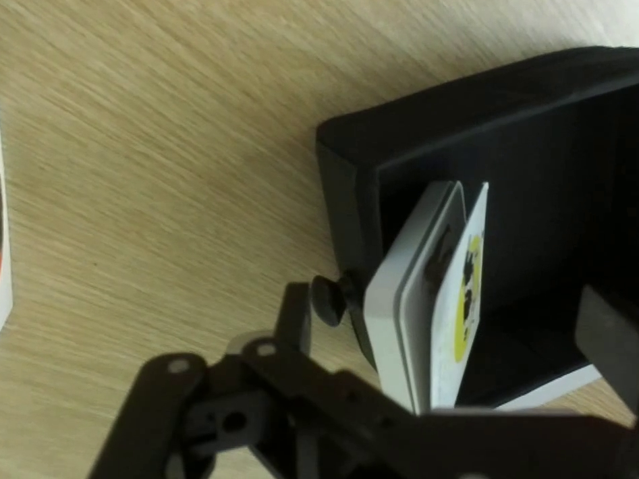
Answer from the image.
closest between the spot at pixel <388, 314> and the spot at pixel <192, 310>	The spot at pixel <388, 314>.
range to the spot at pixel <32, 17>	18.1 cm.
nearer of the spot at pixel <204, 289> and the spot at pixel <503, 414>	The spot at pixel <503, 414>.
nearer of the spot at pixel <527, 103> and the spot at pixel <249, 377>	The spot at pixel <249, 377>.
